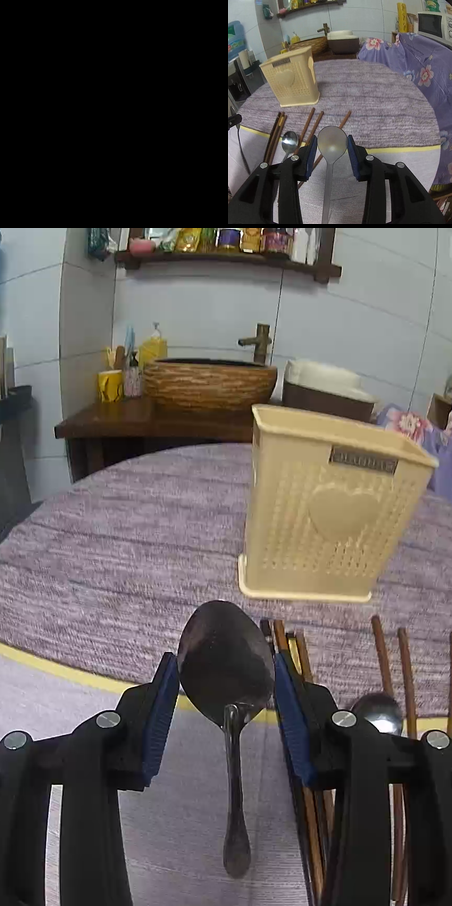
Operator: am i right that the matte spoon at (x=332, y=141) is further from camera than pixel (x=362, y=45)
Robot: no
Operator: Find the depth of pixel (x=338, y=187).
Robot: around 14.4 cm
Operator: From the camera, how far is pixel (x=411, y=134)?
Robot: around 19.5 cm
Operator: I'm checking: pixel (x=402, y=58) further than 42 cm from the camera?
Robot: yes
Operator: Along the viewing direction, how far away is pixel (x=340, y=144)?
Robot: around 11.5 cm
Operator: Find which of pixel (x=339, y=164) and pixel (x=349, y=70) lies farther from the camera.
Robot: pixel (x=349, y=70)
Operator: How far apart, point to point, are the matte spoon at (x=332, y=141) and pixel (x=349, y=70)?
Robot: around 40.7 cm
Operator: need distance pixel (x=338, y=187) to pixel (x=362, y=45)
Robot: around 86.1 cm
